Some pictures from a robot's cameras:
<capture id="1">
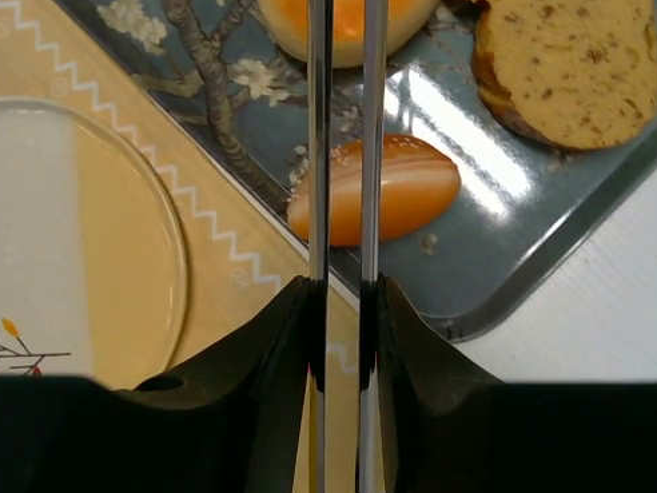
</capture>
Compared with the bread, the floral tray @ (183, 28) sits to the left in the photo.
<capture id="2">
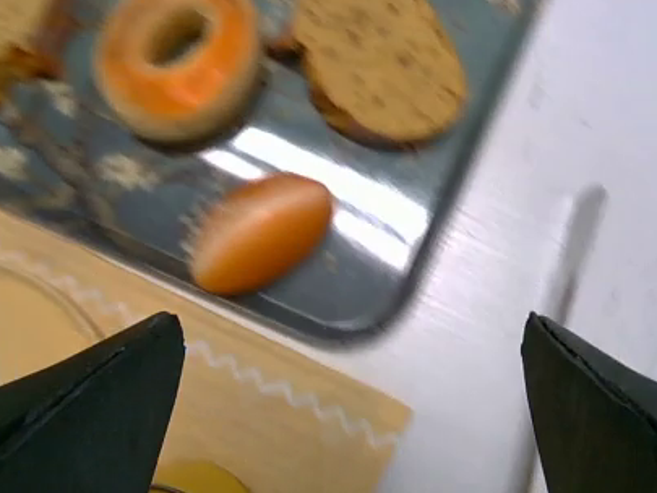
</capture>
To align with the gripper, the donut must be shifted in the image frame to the right.
